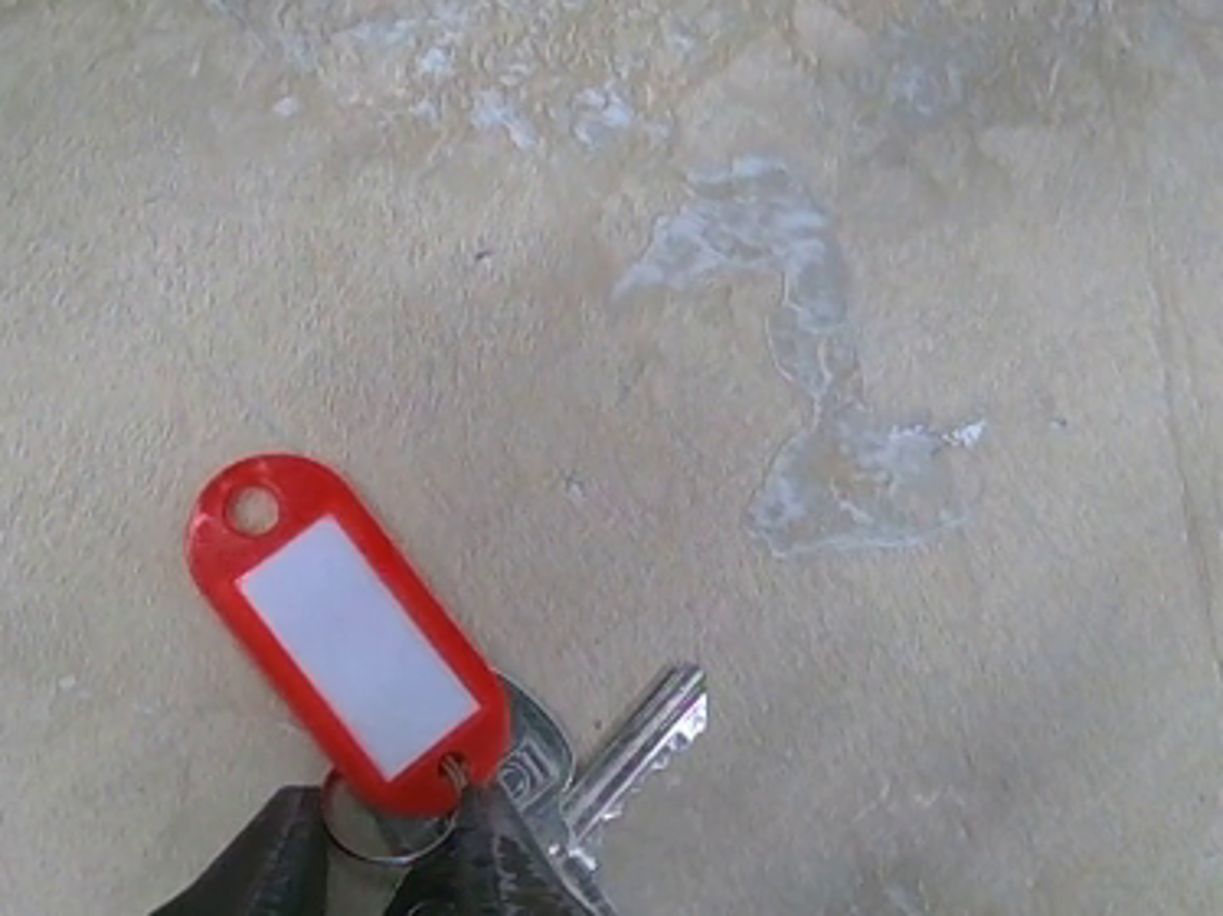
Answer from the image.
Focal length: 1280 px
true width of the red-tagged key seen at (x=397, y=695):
2.1 centimeters
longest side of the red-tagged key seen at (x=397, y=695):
4.4 centimeters
